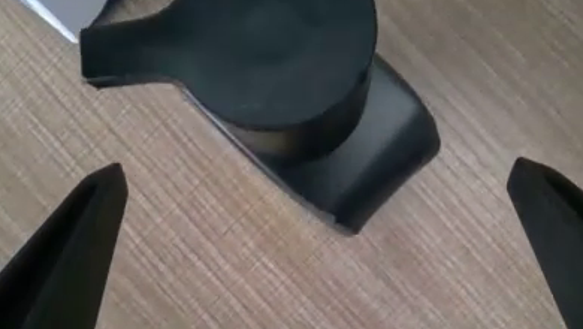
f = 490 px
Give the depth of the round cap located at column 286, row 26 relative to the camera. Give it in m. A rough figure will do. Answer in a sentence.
Relative to the camera, the round cap located at column 286, row 26 sits at a depth of 0.07 meters.
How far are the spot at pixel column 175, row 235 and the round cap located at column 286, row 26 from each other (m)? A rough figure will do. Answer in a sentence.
Measured point to point, the spot at pixel column 175, row 235 and the round cap located at column 286, row 26 are 0.15 meters apart.
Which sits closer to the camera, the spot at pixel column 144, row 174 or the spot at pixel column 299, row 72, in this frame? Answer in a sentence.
Measured from the camera, the closer of the spot at pixel column 144, row 174 and the spot at pixel column 299, row 72 is the spot at pixel column 299, row 72.
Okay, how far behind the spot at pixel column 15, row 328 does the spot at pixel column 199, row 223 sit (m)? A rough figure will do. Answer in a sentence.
Along the viewing axis, the spot at pixel column 199, row 223 lies beyond the spot at pixel column 15, row 328 by 0.13 meters.
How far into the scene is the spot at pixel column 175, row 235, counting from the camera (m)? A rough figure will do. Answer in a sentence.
Looking through the camera, the spot at pixel column 175, row 235 is about 0.21 meters away.
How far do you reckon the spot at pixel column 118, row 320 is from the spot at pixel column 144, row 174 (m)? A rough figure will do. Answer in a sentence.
The 3D distance between the spot at pixel column 118, row 320 and the spot at pixel column 144, row 174 comes to 0.06 meters.
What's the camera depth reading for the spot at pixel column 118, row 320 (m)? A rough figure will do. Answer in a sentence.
Along the camera's viewing axis, the spot at pixel column 118, row 320 is 0.20 meters out.
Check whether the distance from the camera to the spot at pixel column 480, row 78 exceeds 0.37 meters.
no
